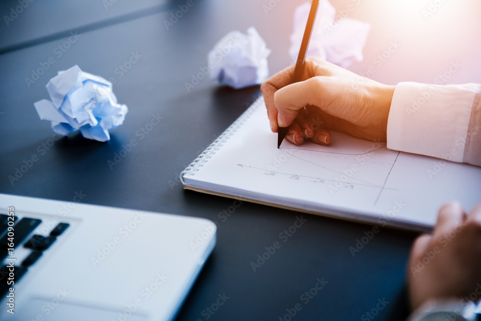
the white shirt cuff at (430, 119) width, estimated:
66 millimetres
the white crumpled paper ball at (82, 104) measured width:
68 millimetres
depth reading for the notebook spiral binding at (220, 141):
430 millimetres
